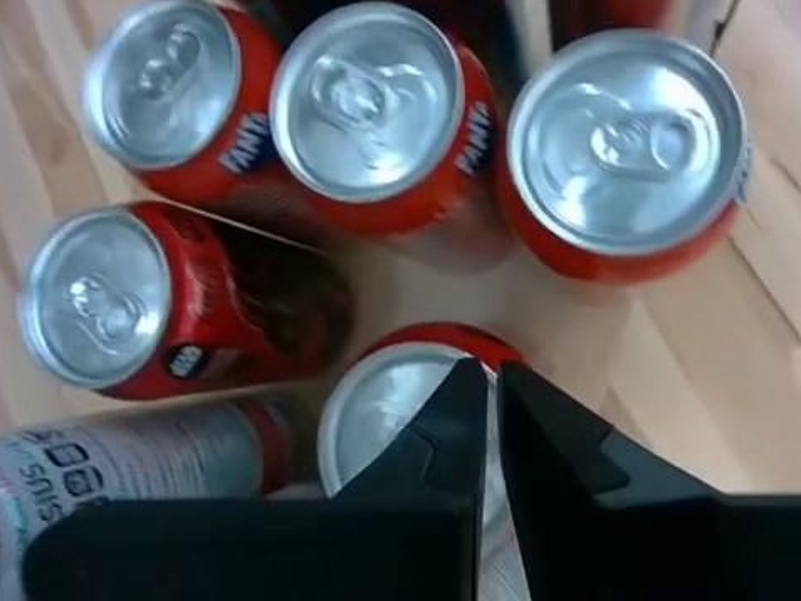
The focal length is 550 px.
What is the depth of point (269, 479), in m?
0.228
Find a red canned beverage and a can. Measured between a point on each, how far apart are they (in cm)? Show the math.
Red canned beverage: pixel (382, 111), depth ≈ 14.5 cm
Can: pixel (177, 306), depth ≈ 15.5 cm
Difference across the image ≈ 7.9 cm
Depth difference = 15.5 - 14.5 = 1.0 cm
Distance = √(difference across the image² + depth difference²) = √(7.9² + 1.0²) = 8.0 cm
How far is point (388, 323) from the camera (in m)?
0.270
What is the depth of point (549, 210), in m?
0.134
